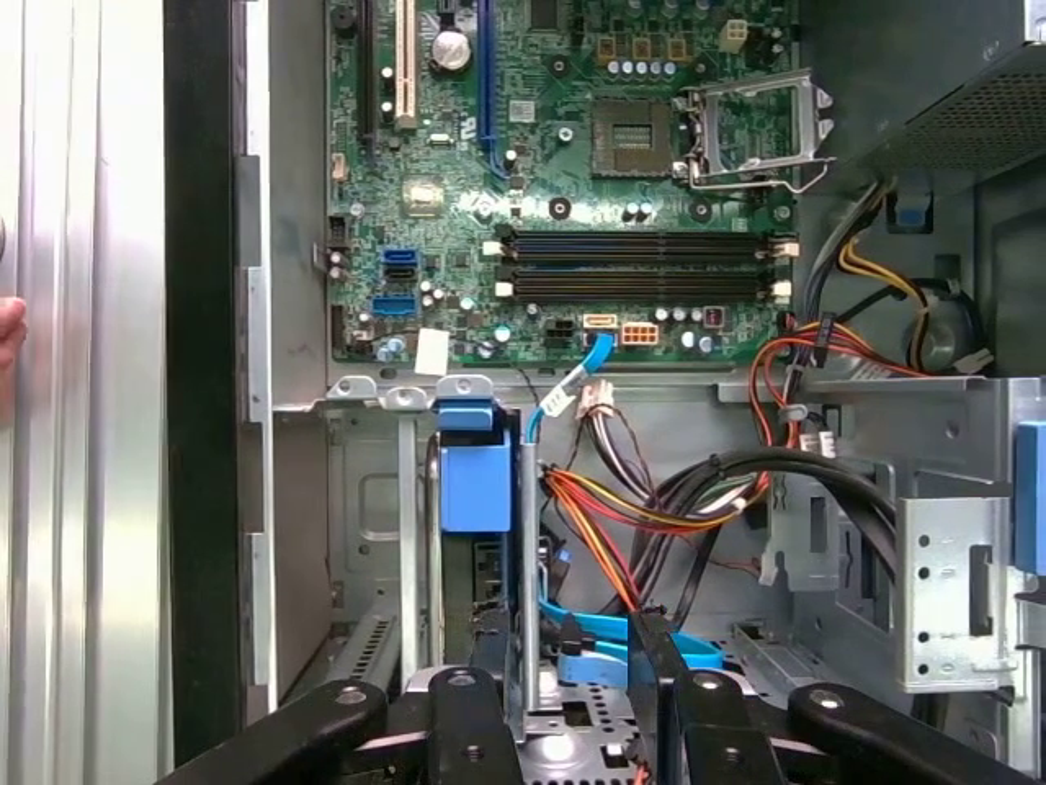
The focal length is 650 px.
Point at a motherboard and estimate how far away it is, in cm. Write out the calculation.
Pixel: (520, 213)
Edge pixels: (330, 183), (770, 183)
Size in pixels = 770 − 330 = 440 px
Actual size ≈ 23.1 cm
Distance = focal length × actual size ÷ size in pixels = 650 × 23.1 ÷ 440 = 34.1 cm
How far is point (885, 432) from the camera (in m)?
0.267
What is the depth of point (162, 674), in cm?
35.8
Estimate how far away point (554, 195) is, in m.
0.347
